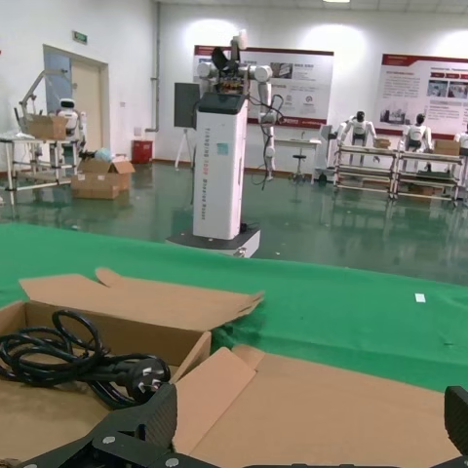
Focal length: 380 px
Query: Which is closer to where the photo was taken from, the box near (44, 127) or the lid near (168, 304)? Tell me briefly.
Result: The lid.
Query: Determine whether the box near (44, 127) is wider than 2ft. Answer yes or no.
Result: no
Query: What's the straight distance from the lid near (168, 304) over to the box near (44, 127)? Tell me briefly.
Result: It's about 16.9ft.
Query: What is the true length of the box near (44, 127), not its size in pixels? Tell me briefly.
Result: That's around 1.4ft.
